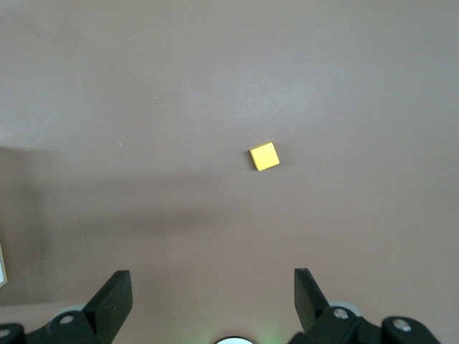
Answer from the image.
1. I want to know how far the block at [263, 154] is from the camera. Tell me briefly.
About 62.1 cm from the camera.
2. What's the block at [263, 154]'s width? Tell me briefly.
About 5.3 cm, judging by the image.
